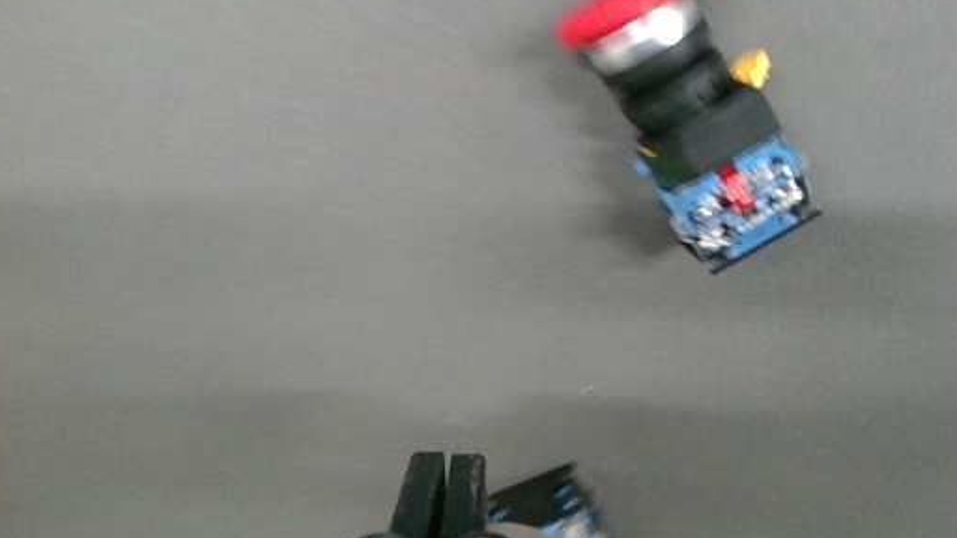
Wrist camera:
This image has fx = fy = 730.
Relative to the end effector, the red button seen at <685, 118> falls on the right.
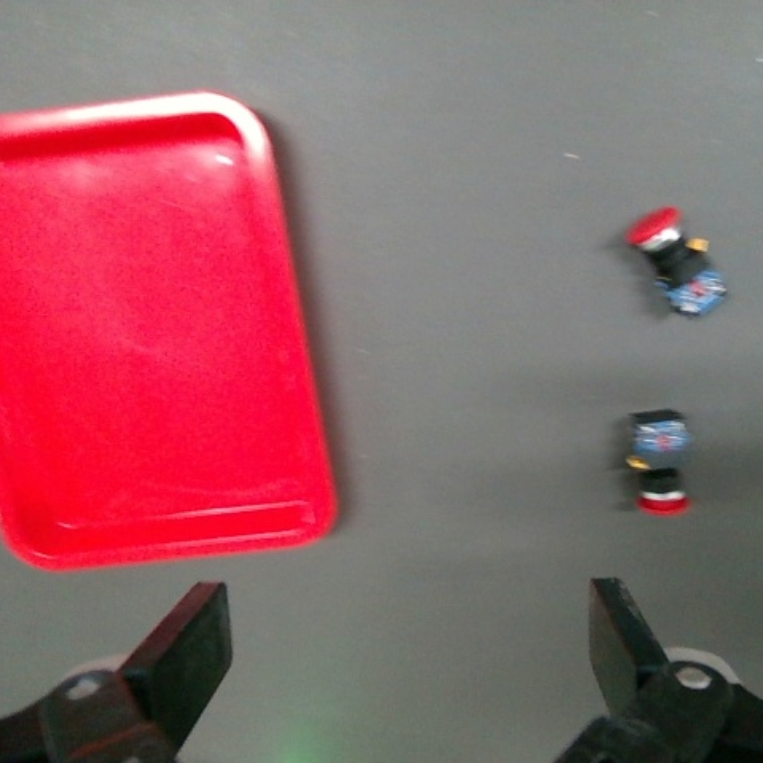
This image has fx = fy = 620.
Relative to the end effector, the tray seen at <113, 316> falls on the left.
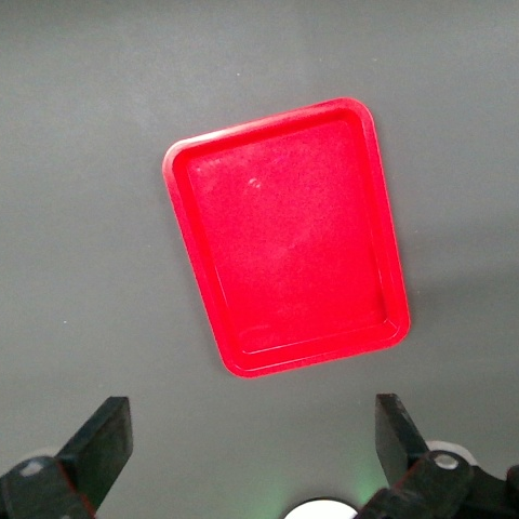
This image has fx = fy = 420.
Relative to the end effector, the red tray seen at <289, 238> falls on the right.
